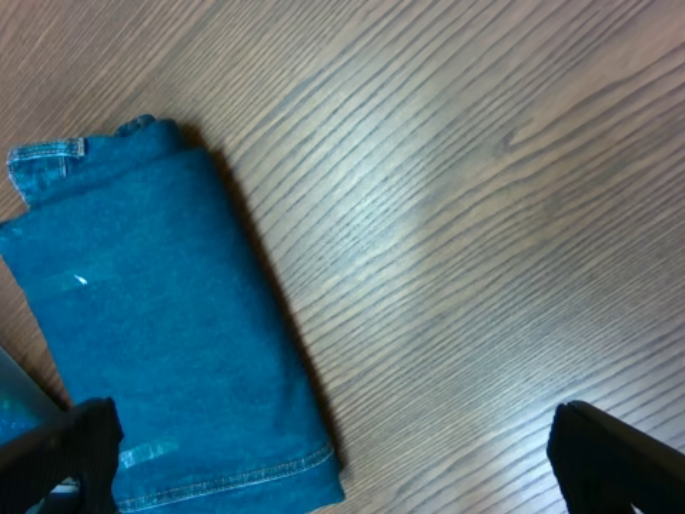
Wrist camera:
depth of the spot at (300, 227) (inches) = 13.6
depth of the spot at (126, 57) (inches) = 13.7
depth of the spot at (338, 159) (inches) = 13.0
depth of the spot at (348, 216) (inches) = 13.2
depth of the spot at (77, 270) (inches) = 12.5
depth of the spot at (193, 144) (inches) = 13.8
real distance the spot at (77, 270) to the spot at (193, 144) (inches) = 4.8
